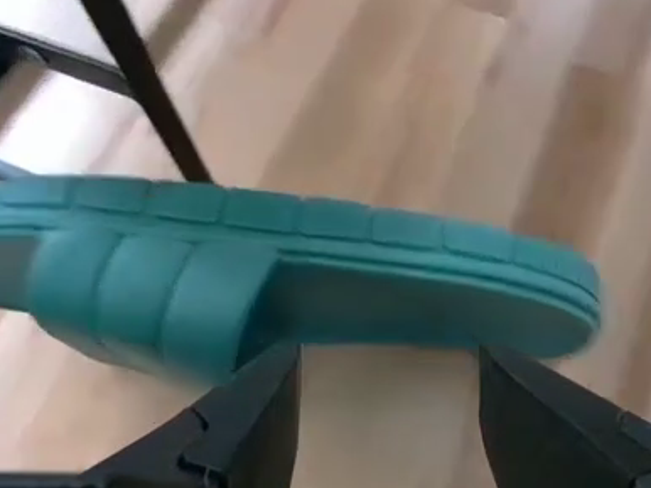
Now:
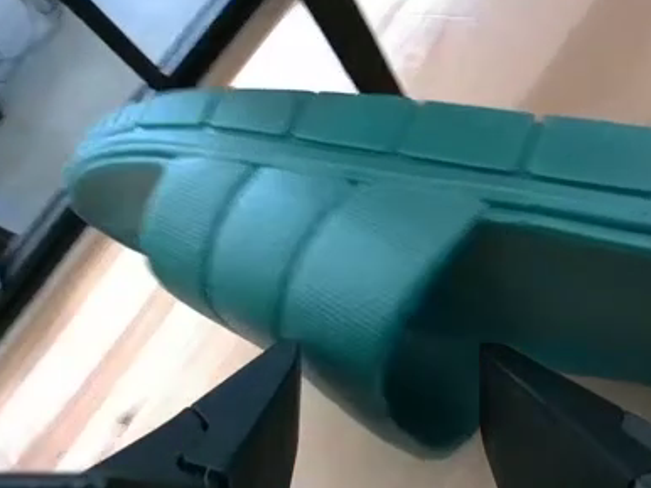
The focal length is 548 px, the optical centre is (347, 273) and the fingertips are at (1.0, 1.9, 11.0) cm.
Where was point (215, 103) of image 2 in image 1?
[73, 188]
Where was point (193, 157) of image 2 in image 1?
[67, 230]
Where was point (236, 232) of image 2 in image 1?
[117, 281]
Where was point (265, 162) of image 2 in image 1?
[129, 232]
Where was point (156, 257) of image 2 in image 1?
[40, 303]
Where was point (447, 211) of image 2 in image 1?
[258, 258]
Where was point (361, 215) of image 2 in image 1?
[204, 264]
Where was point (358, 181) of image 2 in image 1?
[197, 242]
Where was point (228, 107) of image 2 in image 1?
[87, 191]
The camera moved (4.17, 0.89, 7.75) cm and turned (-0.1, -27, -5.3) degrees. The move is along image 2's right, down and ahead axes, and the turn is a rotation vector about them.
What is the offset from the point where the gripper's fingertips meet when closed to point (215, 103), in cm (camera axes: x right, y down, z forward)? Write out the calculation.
In image 1: (73, 188)
Lens distortion: small
With the camera's turn undone = (73, 188) rotated by (0.1, 27, 5.3) degrees = (359, 185)
Shift in x = 359 − 215 = 144 px
Pixels from centre = 359 − 347 = 12 px
Depth = (focal length × move right − pixels from centre × move ahead) ÷ shift = (548 × 4.17 − 12 × 7.75) ÷ 144 = (2285.16 − 93) ÷ 144 = 2192.16 ÷ 144 = 15.2 cm
Right of the camera = (x − centre x) × depth ÷ focal length = (215 − 347) × 15.2 ÷ 548 = -3.7 cm
Down from the camera = (y − centre y) × depth ÷ focal length = (103 − 273) × 15.2 ÷ 548 = -4.7 cm
From the fingertips = (right, down, depth) − fingertips = (-3.7, -4.7, 15.2) − (1.0, 1.9, 11.0) = (-4.7, -6.6, 4.2) cm
Between the fingers? no
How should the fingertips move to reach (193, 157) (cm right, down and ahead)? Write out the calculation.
In image 1: (67, 230)
Lens distortion: small
With the camera's turn undone = (67, 230) rotated by (0.1, 27, 5.3) degrees = (351, 222)
Shift in x = 351 − 193 = 158 px
Pixels from centre = 351 − 347 = 4 px
Depth = (focal length × move right − pixels from centre × move ahead) ÷ shift = (548 × 4.17 − 4 × 7.75) ÷ 158 = (2285.16 − 31) ÷ 158 = 2254.16 ÷ 158 = 14.3 cm
Right of the camera = (x − centre x) × depth ÷ focal length = (193 − 347) × 14.3 ÷ 548 = -4.0 cm
Down from the camera = (y − centre y) × depth ÷ focal length = (157 − 273) × 14.3 ÷ 548 = -3.0 cm
From the fingertips = (right, down, depth) − fingertips = (-4.0, -3.0, 14.3) − (1.0, 1.9, 11.0) = (-5.0, -4.9, 3.3) cm
Between the fingers? no
